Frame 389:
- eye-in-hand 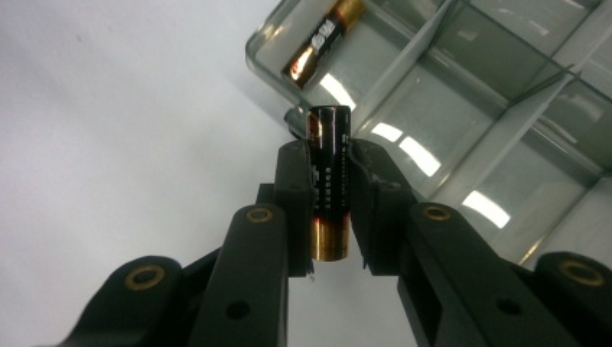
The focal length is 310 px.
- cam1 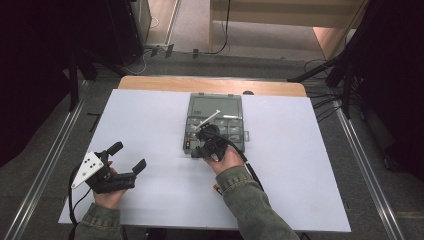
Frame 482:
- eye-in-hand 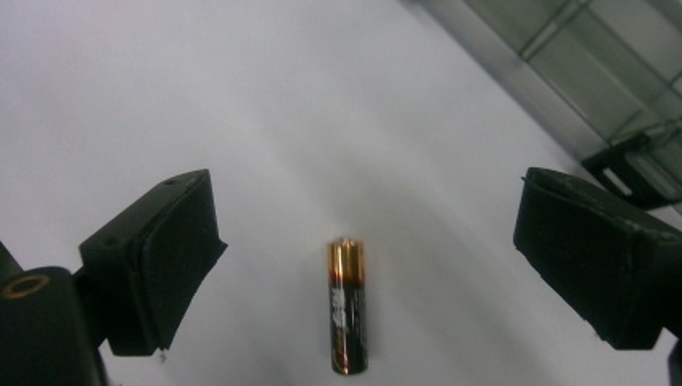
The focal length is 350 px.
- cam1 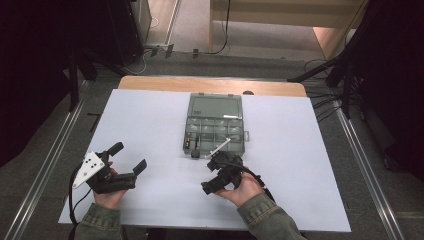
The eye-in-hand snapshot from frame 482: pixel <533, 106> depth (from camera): 0.141 m
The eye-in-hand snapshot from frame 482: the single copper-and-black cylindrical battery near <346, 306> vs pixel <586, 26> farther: the single copper-and-black cylindrical battery near <346, 306>
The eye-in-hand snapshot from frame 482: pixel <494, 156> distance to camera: 0.141 m
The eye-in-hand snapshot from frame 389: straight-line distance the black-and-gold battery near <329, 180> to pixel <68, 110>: 0.171 m
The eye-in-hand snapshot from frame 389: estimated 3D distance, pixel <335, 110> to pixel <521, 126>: 0.068 m
